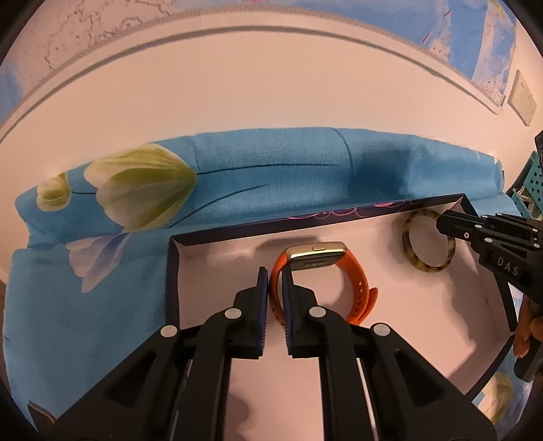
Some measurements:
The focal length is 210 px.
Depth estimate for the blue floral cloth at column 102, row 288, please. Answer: 12.1 cm
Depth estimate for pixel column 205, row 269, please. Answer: 13.7 cm
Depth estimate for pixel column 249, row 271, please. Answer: 14.0 cm
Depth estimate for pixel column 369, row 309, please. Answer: 11.3 cm
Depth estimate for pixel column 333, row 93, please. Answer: 15.9 cm
